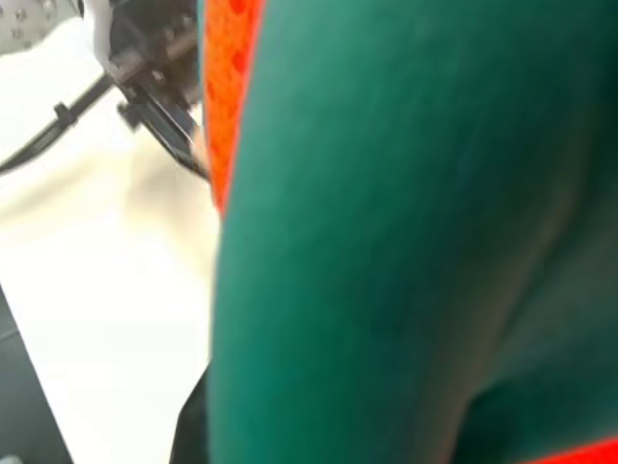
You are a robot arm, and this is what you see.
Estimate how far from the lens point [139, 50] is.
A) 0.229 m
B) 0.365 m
A)
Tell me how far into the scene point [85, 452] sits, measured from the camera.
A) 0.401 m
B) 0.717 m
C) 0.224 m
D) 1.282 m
C)
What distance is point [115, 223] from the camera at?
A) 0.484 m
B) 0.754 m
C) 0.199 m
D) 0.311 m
D)
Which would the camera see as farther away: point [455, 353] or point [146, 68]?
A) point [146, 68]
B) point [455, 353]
A)
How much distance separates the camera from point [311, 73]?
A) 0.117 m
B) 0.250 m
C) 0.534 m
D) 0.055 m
D)
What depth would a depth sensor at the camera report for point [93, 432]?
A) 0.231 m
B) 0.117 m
A)
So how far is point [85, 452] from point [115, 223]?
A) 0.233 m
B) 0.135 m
B)
